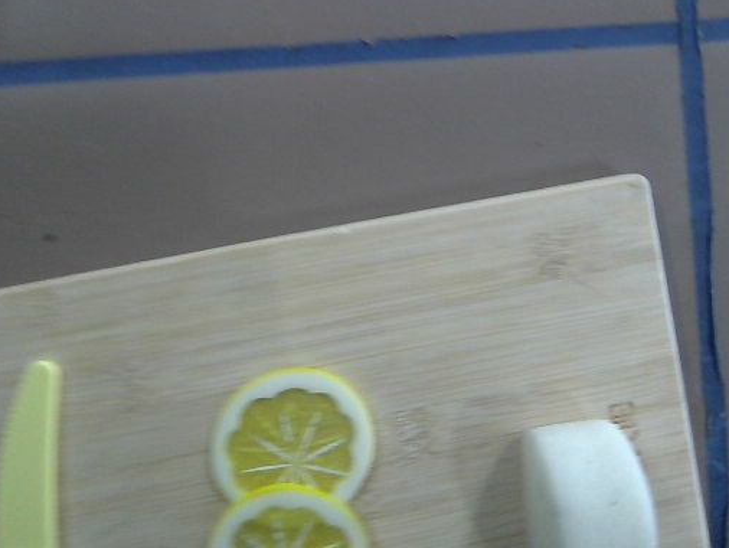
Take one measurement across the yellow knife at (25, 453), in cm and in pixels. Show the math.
Actual size ≈ 2.0 cm
Edge pixels: (0, 453), (57, 454)
Apparent size = √((57 - 0)² + (454 - 453)²) = 57 px
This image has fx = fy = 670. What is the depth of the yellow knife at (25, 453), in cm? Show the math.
Depth = focal length · actual size / apparent size = 670 · 2.0 / 57 = 23.5 cm
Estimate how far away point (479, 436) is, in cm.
25.8
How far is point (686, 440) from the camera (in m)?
0.26
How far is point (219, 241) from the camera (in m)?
0.27
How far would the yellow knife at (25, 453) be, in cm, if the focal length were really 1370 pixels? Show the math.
Depth = focal length · actual size / apparent size = 1370 · 2.0 / 57 = 48.1 cm
